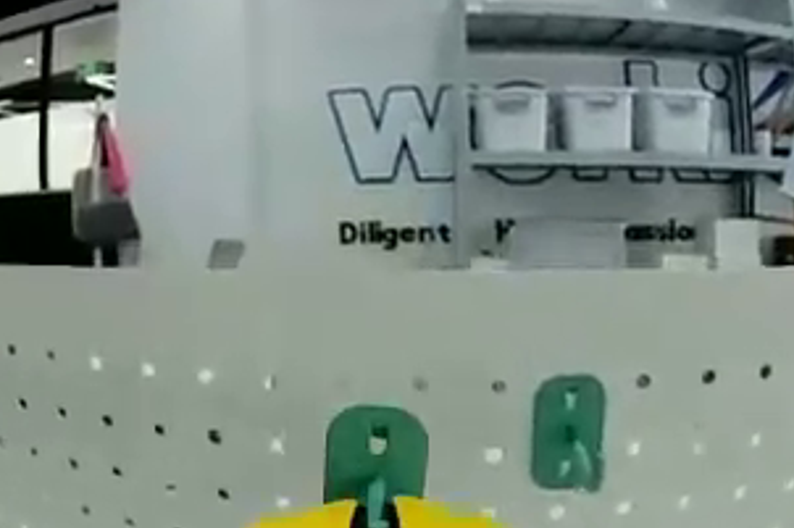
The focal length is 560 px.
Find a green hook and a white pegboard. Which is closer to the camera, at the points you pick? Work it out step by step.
Green hook: at (374, 453), depth ≈ 12.6 cm
White pegboard: at (180, 463), depth ≈ 20.1 cm
Depths: 12.6 < 20.1
Closer: green hook
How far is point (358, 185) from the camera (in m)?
2.64
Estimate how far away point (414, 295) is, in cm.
18.0
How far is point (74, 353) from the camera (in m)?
0.20
